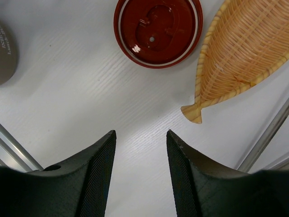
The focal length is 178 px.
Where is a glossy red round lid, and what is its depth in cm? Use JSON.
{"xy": [158, 29], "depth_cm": 24.3}
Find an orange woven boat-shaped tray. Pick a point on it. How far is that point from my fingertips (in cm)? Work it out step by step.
Where the fingertips would meet: at (140, 134), depth ≈ 14.9 cm
Orange woven boat-shaped tray: at (244, 54), depth ≈ 23.9 cm
Forward = object depth - fingertip depth = 23.9 - 14.9 = 9.0 cm
Right of the fingertips ≈ 14.0 cm
Down from the fingertips ≈ -9.6 cm
Straight-line distance = sqrt(forward^2 + right^2 + down^2) = sqrt(9.0^2 + 14.0^2 + (-9.6)^2) = 19.2 cm
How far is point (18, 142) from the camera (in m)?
0.298
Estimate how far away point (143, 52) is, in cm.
24.8
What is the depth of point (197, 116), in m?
0.214
